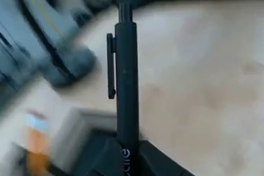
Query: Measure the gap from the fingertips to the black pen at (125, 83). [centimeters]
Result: 3.2 centimeters.
